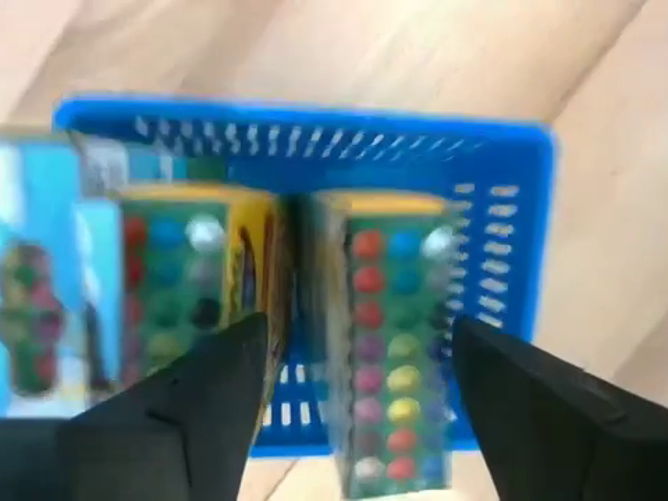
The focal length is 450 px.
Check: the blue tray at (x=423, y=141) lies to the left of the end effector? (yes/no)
No
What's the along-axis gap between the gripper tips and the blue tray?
5.7 centimeters
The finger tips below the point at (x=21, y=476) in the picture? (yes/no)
No
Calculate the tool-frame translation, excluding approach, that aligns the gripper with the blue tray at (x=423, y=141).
Right by 2.2 centimeters, up by 3.8 centimeters
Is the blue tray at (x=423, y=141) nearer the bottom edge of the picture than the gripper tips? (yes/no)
No
